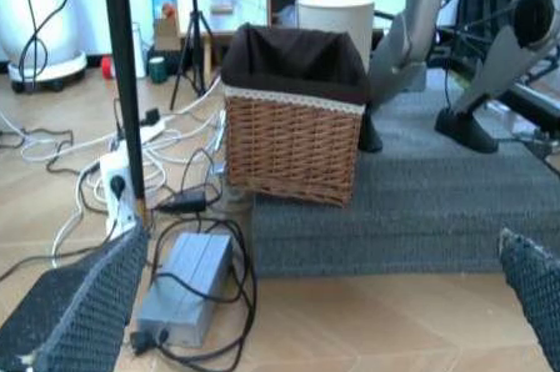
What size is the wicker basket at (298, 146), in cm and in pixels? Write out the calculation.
True size ≈ 28.6 cm
Edge pixels: (228, 137), (355, 155)
Size in the image = √((355 - 228)² + (155 - 137)²) = 128 px
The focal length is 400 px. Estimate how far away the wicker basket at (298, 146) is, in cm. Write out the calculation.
Distance = focal length · true size / size in the image = 400 · 28.6 / 128 = 89.4 cm
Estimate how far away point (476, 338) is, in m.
0.804
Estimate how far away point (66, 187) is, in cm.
134.8
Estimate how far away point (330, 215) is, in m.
0.917
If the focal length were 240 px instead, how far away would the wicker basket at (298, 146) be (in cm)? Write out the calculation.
Distance = focal length · true size / size in the image = 240 · 28.6 / 128 = 53.6 cm
